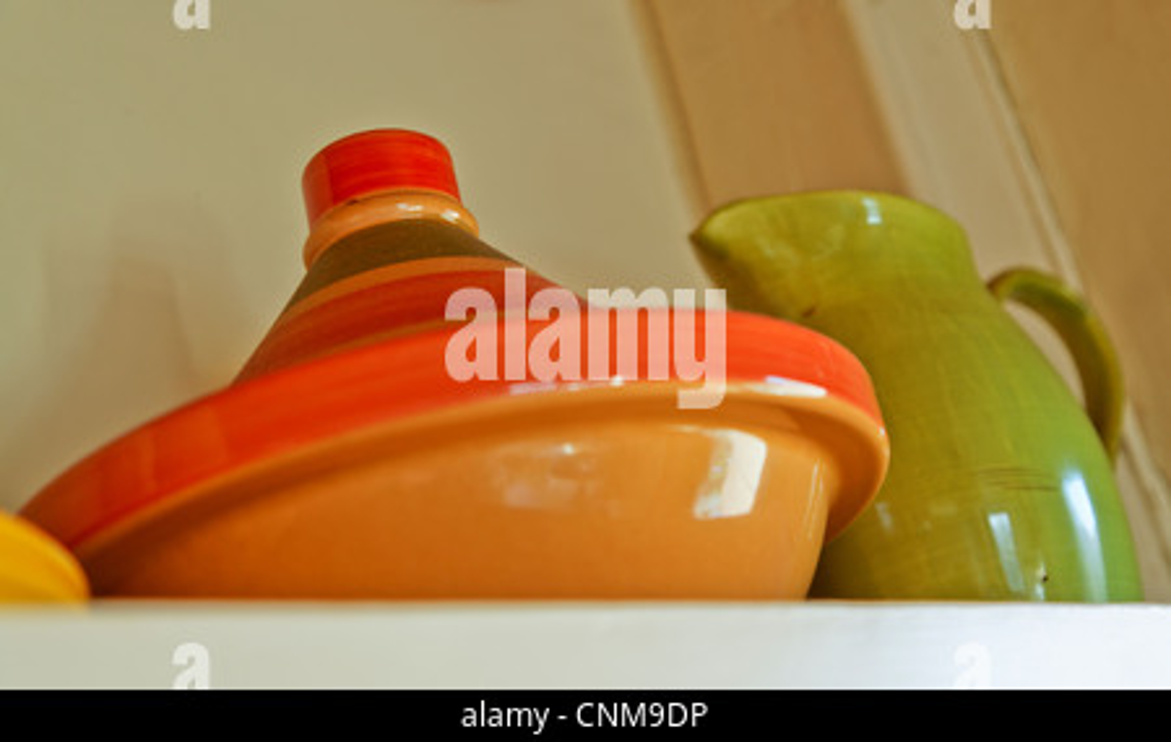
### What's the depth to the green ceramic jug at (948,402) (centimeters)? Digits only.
77.8

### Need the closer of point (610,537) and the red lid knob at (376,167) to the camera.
point (610,537)

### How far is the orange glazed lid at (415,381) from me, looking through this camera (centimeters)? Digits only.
55.0

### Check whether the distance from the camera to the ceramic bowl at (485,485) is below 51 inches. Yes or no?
Yes.

